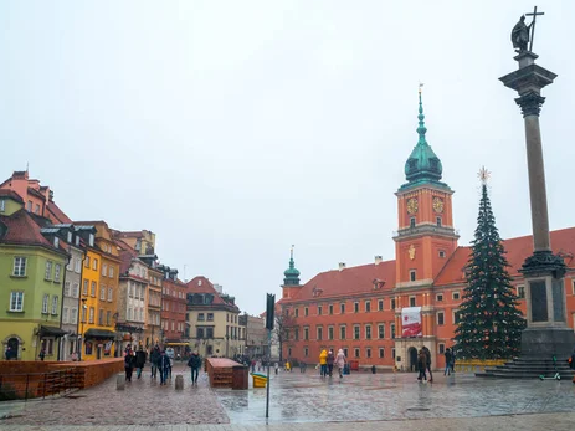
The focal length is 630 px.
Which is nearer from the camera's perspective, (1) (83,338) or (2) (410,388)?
(2) (410,388)

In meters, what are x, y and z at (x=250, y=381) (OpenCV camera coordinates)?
(-1.85, 8.33, 31.95)

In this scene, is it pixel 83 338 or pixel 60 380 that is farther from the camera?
pixel 83 338

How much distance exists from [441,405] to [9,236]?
37.8 m

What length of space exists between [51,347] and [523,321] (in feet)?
118

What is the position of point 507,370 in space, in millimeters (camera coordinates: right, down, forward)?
(9733, 6875, 27717)

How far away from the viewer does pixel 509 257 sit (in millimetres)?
74739

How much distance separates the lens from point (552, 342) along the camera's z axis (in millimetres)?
26855

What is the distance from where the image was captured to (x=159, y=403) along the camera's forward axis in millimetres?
19665

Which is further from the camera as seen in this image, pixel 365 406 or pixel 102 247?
pixel 102 247

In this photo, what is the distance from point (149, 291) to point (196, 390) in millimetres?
54134

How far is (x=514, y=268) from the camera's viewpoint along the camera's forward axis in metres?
71.2

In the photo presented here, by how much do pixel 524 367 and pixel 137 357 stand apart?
1832 centimetres

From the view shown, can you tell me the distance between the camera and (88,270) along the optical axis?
187 ft

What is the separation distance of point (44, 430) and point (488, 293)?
40.5 meters

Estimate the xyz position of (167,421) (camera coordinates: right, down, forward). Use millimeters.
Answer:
(-2754, 4725, 14741)

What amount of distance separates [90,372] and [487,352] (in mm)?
30130

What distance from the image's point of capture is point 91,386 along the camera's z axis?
91.1 ft

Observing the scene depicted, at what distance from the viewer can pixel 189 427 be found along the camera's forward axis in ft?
44.4

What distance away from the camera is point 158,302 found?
3179 inches

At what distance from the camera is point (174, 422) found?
14.5m

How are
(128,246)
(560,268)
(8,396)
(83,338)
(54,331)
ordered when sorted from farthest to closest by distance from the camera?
(128,246) → (83,338) → (54,331) → (560,268) → (8,396)

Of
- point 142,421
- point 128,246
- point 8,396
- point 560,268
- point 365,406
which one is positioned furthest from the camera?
point 128,246
